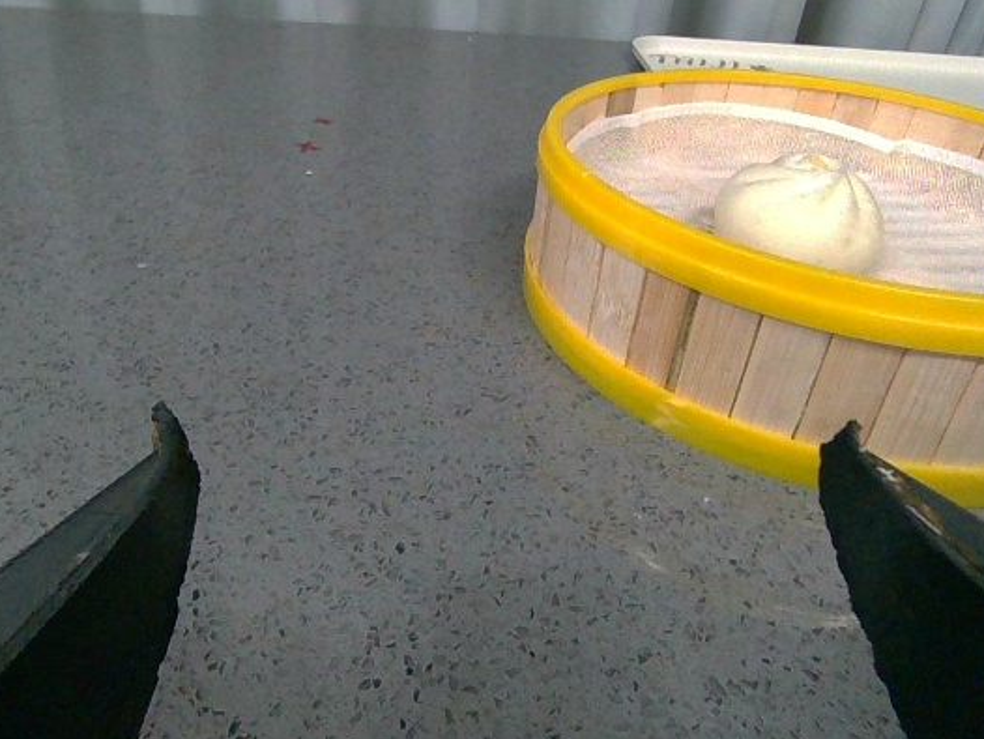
Is the gap between the fingertips and the bun at pixel (799, 212) smaller than 140 mm? Return a boolean. false
Is the gripper pointing at the steamer basket at pixel (717, 345) tightly enough, meaning within 40 mm? Return a boolean. false
